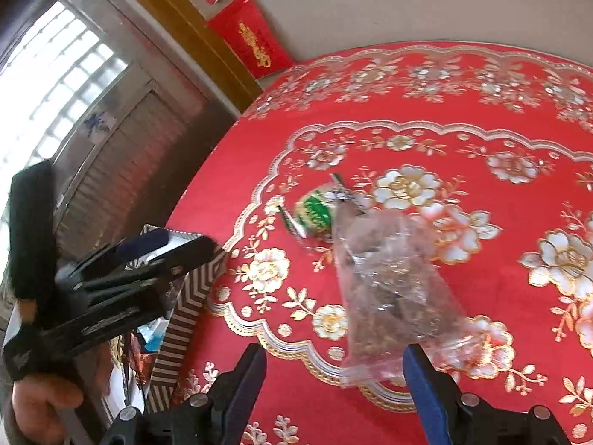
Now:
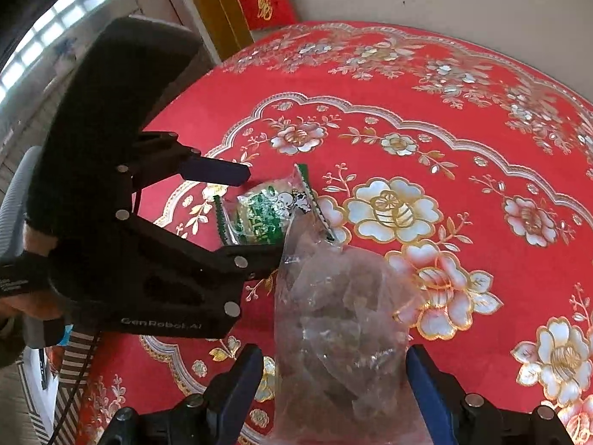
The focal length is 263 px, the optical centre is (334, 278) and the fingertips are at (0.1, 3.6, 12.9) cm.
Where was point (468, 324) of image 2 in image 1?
[478, 248]
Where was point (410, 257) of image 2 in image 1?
[424, 214]
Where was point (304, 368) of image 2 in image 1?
[362, 297]
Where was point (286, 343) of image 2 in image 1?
[347, 287]
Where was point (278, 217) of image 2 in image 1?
[327, 208]
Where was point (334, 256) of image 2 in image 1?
[368, 218]
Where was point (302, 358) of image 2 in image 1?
[360, 291]
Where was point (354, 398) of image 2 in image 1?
[403, 307]
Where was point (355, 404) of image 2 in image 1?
[405, 310]
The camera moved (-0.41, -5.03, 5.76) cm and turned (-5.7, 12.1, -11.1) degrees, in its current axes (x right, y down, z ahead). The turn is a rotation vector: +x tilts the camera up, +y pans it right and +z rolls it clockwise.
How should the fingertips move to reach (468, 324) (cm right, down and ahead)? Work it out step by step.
Match in image 1: (478, 248)
Lens distortion: noticeable, but triangulation still works here
Corrected for the turn = (478, 248) rotated by (5.7, -12.1, 11.1) degrees = (419, 246)
Disparity in y = 246 - 324 = -78 px
Pixels from centre = 246 - 278 = -32 px
Depth = (focal length × move down - pixels from centre × move ahead) / disparity = (263 × (-5.03) - (-32) × 5.76) / (-78) = (-1322.89 - (-184.32)) / (-78) = -1138.57 / (-78) = 14.6 cm
Right of the camera ≈ 8.3 cm
Down from the camera ≈ 2.8 cm
Offset = (right, down, depth) - fingertips = (8.3, 2.8, 14.6) - (0.1, 3.6, 12.9) = (8.2, -0.8, 1.7) cm
Would closing now pinch that exact spot? no
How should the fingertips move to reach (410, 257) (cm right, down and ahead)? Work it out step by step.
Match in image 1: (424, 214)
Lens distortion: small
Corrected for the turn = (424, 214) rotated by (5.7, -12.1, 11.1) degrees = (380, 203)
Disparity in y = 203 - 257 = -54 px
Pixels from centre = 203 - 278 = -75 px
Depth = (focal length × move down - pixels from centre × move ahead) / disparity = (263 × (-5.03) - (-75) × 5.76) / (-54) = (-1322.89 - (-432)) / (-54) = -890.89 / (-54) = 16.5 cm
Right of the camera ≈ 4.9 cm
Down from the camera ≈ -1.4 cm
Offset = (right, down, depth) - fingertips = (4.9, -1.4, 16.5) - (0.1, 3.6, 12.9) = (4.8, -5.0, 3.6) cm
Would closing now pinch that exact spot? no
